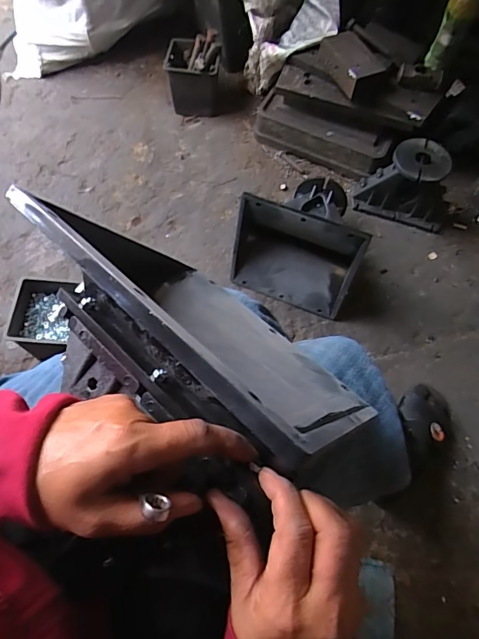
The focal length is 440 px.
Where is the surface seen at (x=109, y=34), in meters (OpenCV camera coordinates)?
(-0.347, -0.759, 1.173)

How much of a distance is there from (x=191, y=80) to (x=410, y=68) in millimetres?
504

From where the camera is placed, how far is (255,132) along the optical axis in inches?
44.14

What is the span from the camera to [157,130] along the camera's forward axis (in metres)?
1.152

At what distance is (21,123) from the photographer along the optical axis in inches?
46.22

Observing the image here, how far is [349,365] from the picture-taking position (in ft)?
1.392

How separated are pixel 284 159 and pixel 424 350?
1.899ft

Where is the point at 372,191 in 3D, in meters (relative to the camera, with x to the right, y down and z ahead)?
(0.312, -0.299, 1.030)

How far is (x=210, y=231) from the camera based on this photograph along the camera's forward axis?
102.1 centimetres

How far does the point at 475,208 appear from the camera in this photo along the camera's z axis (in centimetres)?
107.8

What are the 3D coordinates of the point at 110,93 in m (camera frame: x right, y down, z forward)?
(-0.346, -0.609, 1.185)

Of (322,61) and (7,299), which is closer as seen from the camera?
(7,299)

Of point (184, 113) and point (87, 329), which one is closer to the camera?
point (87, 329)

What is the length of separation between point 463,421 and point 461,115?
0.694m

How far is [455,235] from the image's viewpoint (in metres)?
1.035

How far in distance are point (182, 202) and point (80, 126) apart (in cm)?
37.4

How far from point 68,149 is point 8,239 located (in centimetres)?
30.5

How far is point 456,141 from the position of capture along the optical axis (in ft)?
3.421

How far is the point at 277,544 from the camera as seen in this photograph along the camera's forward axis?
9.15 inches

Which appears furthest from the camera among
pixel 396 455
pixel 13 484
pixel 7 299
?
pixel 7 299

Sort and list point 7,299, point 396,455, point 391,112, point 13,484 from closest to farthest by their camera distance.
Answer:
1. point 13,484
2. point 396,455
3. point 7,299
4. point 391,112

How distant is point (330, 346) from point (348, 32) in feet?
2.983

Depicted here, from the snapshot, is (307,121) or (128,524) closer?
(128,524)
